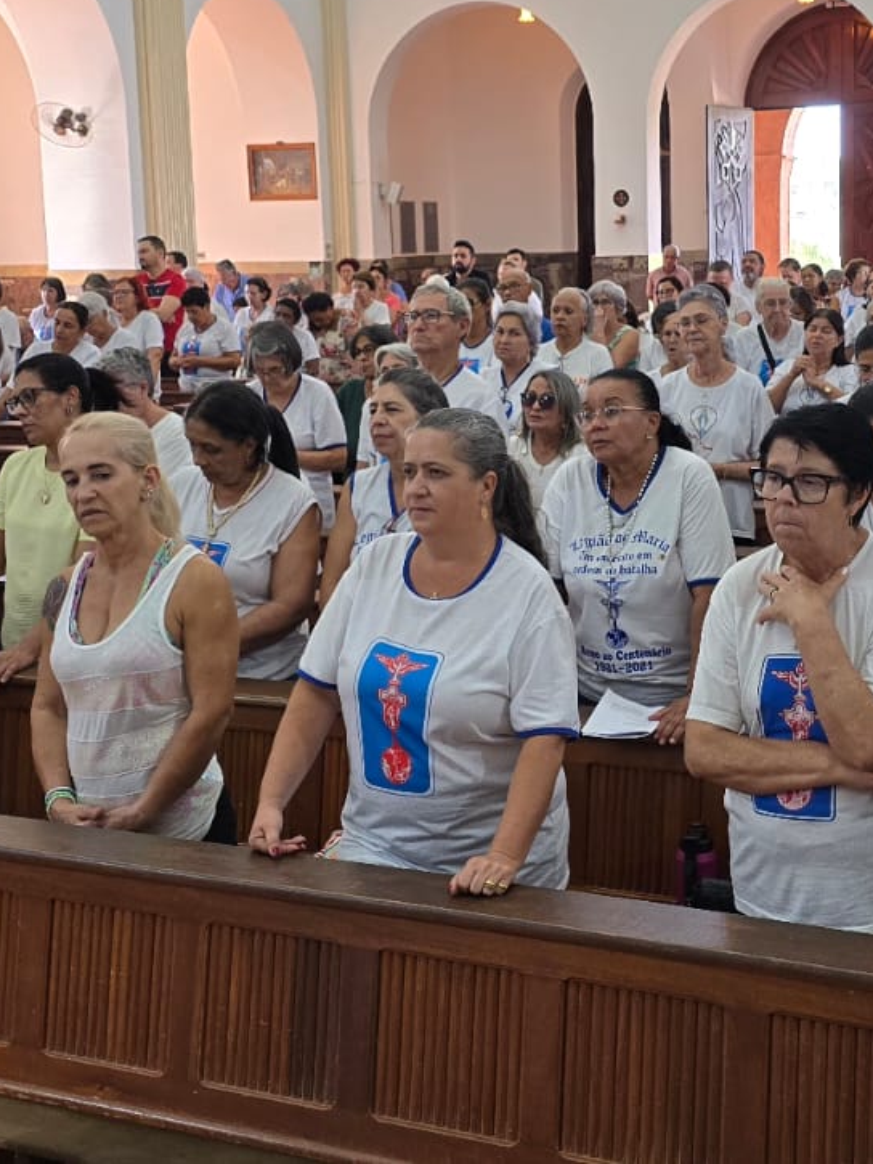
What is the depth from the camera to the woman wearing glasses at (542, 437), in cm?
462.9
